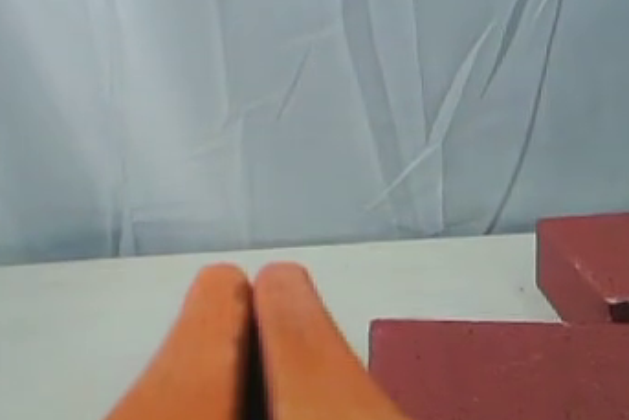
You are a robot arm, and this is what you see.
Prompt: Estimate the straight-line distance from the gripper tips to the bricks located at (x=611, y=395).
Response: ~37 cm

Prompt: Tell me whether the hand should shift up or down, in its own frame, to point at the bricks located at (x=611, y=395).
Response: down

